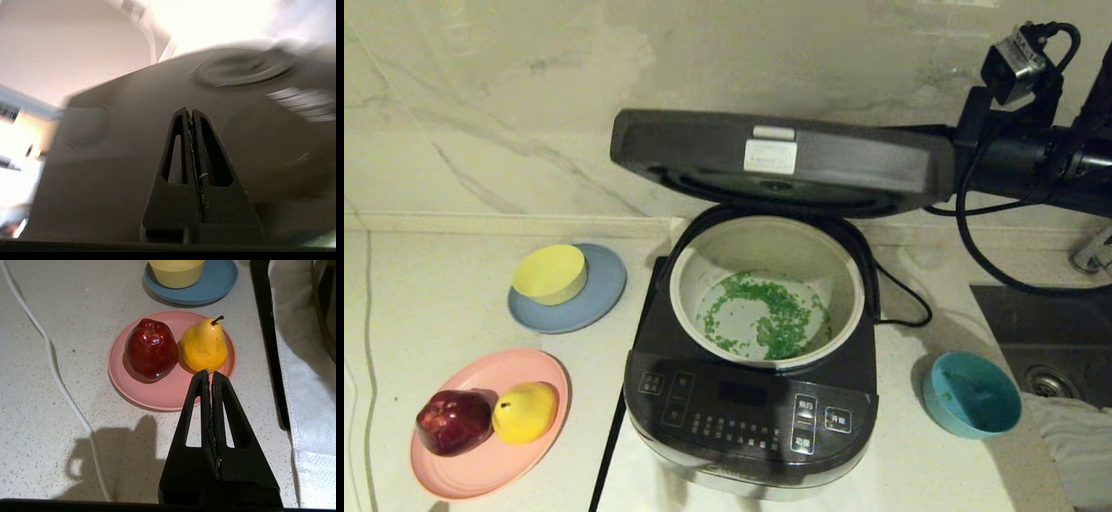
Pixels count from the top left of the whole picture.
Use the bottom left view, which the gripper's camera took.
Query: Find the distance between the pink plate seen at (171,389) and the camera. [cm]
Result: Approx. 32.7cm
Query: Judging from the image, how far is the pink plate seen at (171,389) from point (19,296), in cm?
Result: Approx. 37.5cm
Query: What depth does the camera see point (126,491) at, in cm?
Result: Approx. 25.9cm
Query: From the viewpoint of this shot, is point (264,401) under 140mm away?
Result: No
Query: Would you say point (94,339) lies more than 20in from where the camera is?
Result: No
